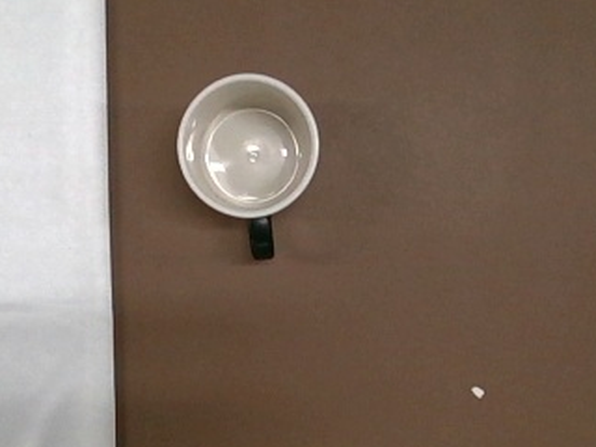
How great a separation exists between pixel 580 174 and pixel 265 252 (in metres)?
0.25

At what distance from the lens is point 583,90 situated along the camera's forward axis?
575 millimetres

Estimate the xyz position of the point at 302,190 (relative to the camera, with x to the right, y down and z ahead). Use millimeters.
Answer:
(3, -23, 531)

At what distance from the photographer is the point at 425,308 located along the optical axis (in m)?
0.57

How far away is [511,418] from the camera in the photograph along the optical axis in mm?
577

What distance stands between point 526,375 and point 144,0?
0.42m

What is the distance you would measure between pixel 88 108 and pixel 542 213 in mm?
366

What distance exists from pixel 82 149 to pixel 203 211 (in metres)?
0.11

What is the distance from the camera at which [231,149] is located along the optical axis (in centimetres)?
57.0

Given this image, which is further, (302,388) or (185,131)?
(302,388)

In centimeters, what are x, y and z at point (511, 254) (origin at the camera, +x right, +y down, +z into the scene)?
(16.8, 2.5, 57.6)

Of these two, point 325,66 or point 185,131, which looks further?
point 325,66

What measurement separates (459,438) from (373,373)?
0.09 meters

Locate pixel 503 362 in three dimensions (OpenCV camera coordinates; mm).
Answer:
(165, 112, 576)

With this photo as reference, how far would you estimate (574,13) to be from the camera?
0.57m

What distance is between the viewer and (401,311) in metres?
0.57

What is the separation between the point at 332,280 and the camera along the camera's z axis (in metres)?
0.57

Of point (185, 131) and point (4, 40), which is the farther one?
point (4, 40)

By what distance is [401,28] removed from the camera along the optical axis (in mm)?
573

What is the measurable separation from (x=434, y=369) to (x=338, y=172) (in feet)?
0.58

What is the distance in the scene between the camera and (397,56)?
0.57 metres
